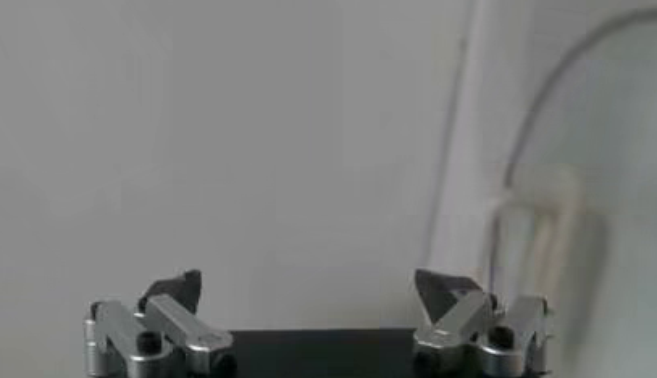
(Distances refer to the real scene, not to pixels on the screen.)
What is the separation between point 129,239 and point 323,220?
0.255 m

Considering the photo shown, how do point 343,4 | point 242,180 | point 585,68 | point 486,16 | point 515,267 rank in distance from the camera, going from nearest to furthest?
point 515,267 < point 585,68 < point 486,16 < point 343,4 < point 242,180

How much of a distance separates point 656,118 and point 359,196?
1.365 feet

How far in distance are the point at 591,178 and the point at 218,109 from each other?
43.8 centimetres

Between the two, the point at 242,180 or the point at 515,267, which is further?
the point at 242,180

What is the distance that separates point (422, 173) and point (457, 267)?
5.51 inches

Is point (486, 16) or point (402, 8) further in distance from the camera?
point (402, 8)

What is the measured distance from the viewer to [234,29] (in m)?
0.622

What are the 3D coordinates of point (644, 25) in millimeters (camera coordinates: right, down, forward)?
(164, -86, 289)

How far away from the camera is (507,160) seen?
46.2cm

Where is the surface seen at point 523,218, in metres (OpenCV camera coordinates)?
(0.105, 0.016, 0.301)

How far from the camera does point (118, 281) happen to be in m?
0.694

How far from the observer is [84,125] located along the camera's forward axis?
0.646m

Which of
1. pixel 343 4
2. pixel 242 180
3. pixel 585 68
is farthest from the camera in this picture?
pixel 242 180

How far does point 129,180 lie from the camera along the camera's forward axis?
0.663 m

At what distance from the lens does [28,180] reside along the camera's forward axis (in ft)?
2.169

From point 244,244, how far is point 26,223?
11.56 inches

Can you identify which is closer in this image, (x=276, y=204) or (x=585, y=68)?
(x=585, y=68)

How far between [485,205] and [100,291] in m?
0.503

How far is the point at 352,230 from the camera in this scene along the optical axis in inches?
26.77

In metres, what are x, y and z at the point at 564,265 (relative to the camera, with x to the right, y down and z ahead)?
(0.124, 0.040, 0.298)

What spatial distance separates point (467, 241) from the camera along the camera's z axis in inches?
21.19

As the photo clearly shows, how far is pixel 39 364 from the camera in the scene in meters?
0.721
